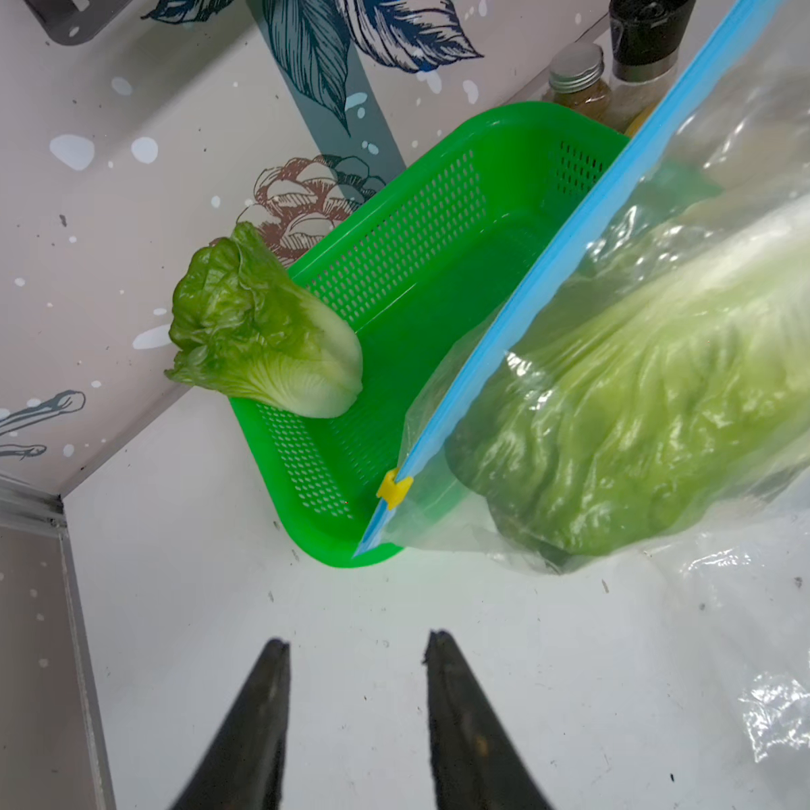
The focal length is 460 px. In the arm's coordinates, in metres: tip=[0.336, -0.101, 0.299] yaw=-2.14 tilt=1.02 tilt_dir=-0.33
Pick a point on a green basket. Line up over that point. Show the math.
Green basket: pixel (432, 254)
Spot straight below the gripper: (499, 662)
Offset right in the image ~ -0.008 m
Offset up in the image ~ 0.352 m
Image right, in the arm's axes = (cos(yaw), sin(yaw)) = (cos(-2.14), sin(-2.14)) = (-0.539, -0.842)
Image up, in the arm's axes = (-sin(yaw), cos(yaw)) = (0.842, -0.539)
Move = offset right * image right + offset up * image up = -0.008 * (-0.539, -0.842) + 0.352 * (0.842, -0.539) = (0.301, -0.183) m
Goal = tip + move = (0.336, -0.101) + (0.301, -0.183) = (0.637, -0.284) m
Length of the move = sqrt(0.301**2 + (-0.183)**2) = 0.352 m
Lined up to begin with (within 0.02 m)? 0.352 >= 0.02, so no
